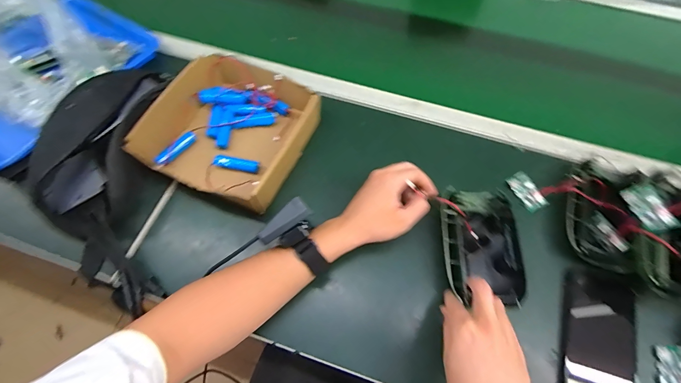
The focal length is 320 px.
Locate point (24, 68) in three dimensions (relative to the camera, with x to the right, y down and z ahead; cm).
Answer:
(-55.4, -21.6, 56.1)

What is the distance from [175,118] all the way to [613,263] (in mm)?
660

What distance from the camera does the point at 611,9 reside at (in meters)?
0.70

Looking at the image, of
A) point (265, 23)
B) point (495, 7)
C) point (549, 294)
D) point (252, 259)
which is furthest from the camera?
point (265, 23)

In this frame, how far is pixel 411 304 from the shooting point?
43.4 cm

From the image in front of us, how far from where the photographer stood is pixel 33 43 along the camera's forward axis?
56.9cm

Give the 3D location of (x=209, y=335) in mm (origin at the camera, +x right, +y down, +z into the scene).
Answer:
(-142, 157, 348)

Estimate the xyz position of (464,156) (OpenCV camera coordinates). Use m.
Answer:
(0.222, -0.062, 0.573)

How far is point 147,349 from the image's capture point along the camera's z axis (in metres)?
0.31

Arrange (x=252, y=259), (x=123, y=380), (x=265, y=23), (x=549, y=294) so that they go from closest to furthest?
(x=123, y=380), (x=252, y=259), (x=549, y=294), (x=265, y=23)

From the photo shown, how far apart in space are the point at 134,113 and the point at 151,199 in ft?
0.43

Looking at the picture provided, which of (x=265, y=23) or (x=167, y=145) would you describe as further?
(x=265, y=23)

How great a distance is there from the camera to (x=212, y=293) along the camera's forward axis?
1.187 ft

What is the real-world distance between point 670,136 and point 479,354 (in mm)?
1010

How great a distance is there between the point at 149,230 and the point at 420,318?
398 mm

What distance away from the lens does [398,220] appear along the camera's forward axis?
40.3cm

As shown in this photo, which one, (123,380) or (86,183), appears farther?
(86,183)

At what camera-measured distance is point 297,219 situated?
385 mm

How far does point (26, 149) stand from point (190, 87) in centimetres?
26.2

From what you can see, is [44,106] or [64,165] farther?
[44,106]

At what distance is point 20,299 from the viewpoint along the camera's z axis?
42.36 inches

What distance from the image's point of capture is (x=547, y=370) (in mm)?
398

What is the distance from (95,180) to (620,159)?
2.517 feet
